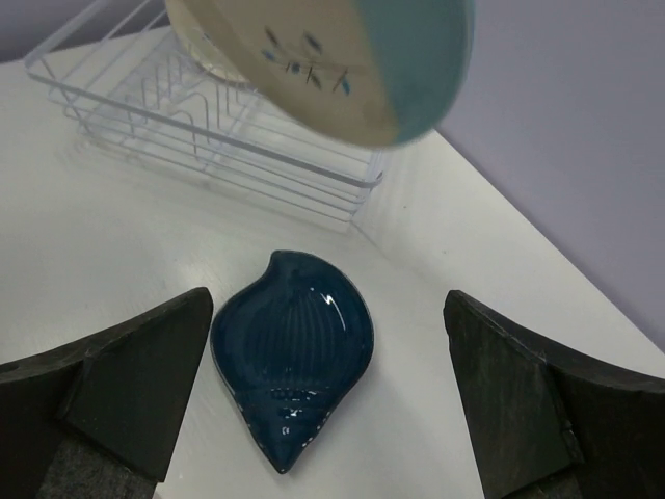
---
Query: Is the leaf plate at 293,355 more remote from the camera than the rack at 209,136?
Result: no
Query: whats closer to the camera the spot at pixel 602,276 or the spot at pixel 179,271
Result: the spot at pixel 179,271
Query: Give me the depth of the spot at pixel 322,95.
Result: 0.261 metres
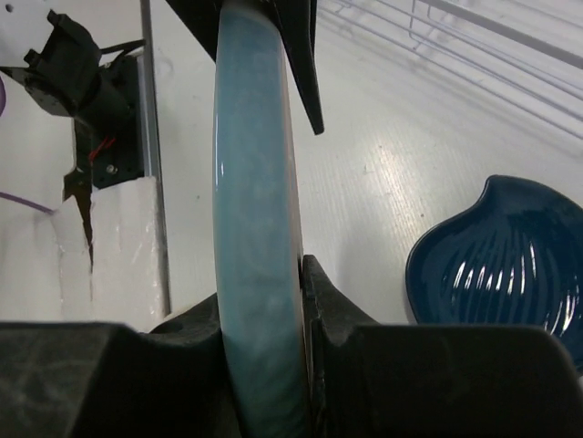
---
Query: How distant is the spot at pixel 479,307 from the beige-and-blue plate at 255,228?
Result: 0.274 metres
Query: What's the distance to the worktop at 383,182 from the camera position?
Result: 0.371 metres
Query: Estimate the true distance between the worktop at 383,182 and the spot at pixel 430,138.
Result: 0.069 metres
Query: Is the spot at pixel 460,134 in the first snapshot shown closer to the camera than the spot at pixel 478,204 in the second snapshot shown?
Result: no
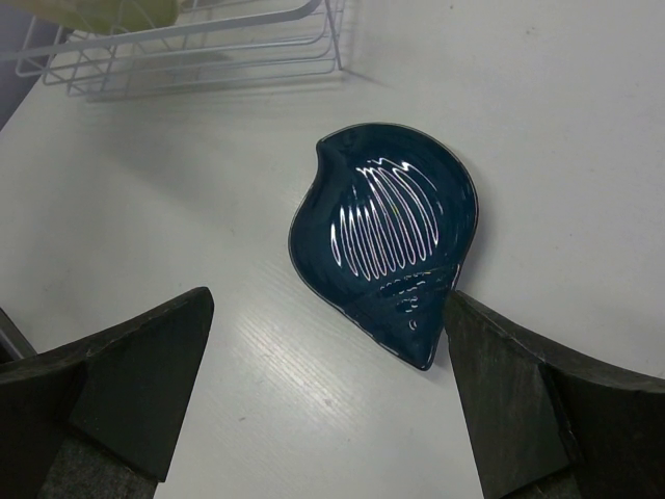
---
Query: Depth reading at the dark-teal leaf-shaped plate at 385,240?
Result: 0.333 metres
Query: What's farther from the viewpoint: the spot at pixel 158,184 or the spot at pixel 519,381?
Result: the spot at pixel 158,184
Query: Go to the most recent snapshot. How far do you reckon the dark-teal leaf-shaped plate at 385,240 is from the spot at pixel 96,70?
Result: 0.480 metres
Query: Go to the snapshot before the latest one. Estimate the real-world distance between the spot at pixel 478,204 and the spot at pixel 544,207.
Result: 0.050 metres
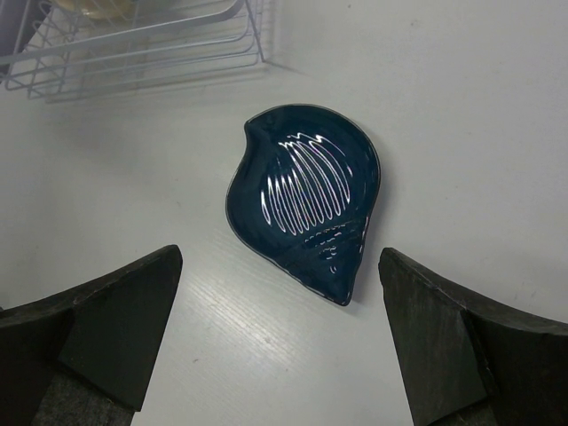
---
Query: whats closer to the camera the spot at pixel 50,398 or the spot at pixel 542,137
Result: the spot at pixel 50,398
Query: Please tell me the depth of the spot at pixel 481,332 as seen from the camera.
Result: 0.068 metres
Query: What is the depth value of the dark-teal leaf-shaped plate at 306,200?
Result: 0.342 metres
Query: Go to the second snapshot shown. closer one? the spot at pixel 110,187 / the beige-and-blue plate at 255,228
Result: the beige-and-blue plate at 255,228
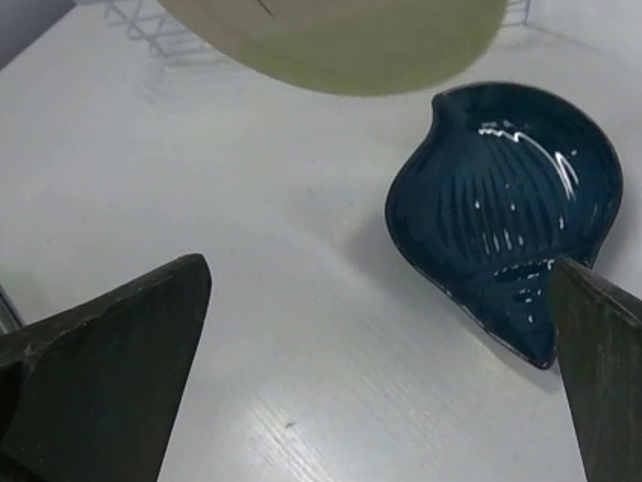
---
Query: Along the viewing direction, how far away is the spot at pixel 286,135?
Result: 0.520 metres
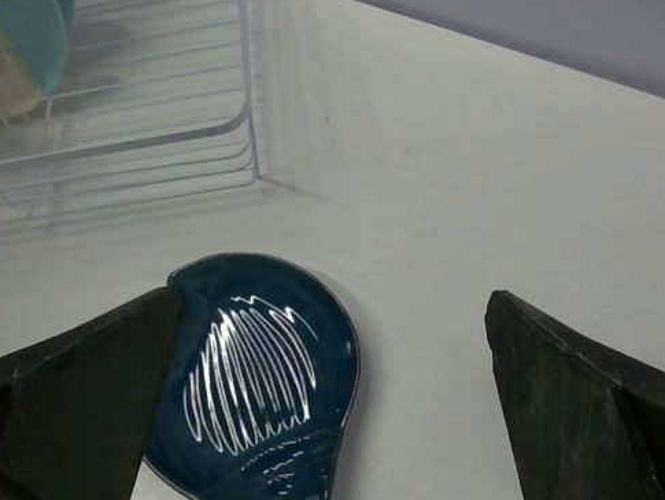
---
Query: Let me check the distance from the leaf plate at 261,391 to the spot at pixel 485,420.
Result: 0.150 metres
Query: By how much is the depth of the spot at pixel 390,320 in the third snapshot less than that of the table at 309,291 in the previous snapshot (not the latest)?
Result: 0.135 metres
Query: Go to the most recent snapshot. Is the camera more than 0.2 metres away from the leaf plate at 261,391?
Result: yes
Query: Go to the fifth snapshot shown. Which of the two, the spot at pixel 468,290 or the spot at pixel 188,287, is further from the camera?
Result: the spot at pixel 468,290
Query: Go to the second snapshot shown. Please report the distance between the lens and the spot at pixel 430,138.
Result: 0.373 metres
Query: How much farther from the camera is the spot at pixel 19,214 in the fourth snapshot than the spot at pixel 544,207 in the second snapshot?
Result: 0.189 metres
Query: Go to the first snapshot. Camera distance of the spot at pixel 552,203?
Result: 0.541 metres
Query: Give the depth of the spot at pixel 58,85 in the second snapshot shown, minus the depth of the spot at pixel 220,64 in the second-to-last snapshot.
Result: -0.223 metres
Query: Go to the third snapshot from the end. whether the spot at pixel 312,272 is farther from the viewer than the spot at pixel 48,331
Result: yes
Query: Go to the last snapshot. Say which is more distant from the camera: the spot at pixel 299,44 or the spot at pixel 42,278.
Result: the spot at pixel 299,44
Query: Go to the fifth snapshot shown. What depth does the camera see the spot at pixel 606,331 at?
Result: 0.102 metres
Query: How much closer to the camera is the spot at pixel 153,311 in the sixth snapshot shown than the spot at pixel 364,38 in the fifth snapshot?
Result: 0.181 metres
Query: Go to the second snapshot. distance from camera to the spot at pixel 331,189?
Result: 0.383 metres
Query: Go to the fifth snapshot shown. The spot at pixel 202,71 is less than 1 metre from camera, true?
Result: yes
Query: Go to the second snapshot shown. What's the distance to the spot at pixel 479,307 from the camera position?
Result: 0.292 metres
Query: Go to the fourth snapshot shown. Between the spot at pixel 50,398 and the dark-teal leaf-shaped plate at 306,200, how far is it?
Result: 0.282 metres
